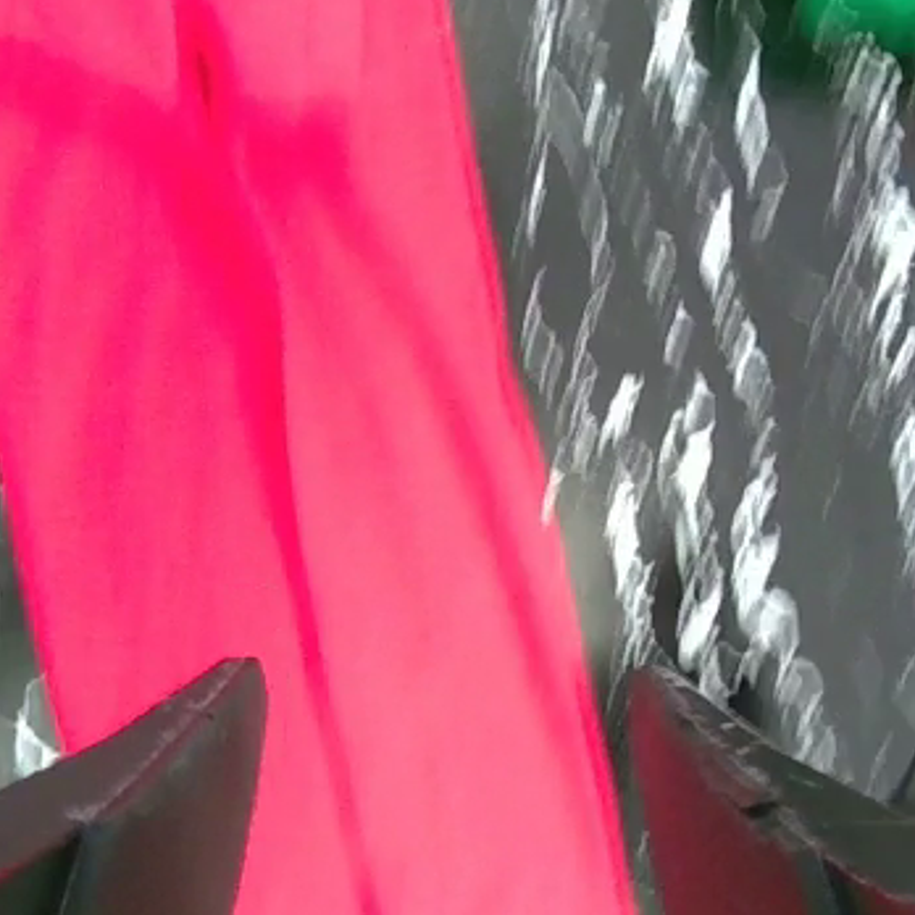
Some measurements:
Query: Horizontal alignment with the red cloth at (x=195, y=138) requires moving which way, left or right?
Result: Left.
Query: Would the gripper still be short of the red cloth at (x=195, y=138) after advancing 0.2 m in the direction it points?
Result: yes
